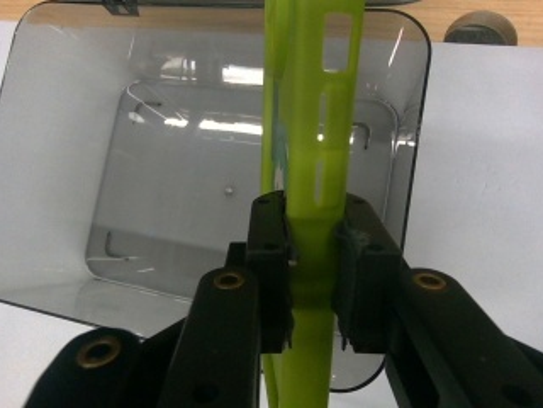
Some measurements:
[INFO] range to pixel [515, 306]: 0.229m
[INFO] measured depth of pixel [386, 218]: 0.248m
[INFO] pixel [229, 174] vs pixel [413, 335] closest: Pixel [413, 335]
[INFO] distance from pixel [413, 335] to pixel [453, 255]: 0.200m
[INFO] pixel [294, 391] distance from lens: 0.099m
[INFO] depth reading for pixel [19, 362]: 0.296m
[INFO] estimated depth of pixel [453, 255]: 0.240m
